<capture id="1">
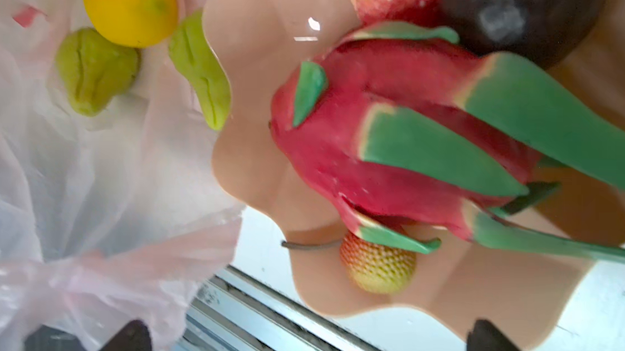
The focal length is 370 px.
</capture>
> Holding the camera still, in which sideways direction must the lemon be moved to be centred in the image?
right
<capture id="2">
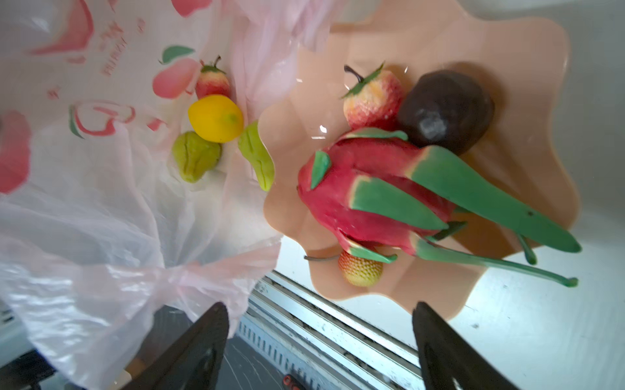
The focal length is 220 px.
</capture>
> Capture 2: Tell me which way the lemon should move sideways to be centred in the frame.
right
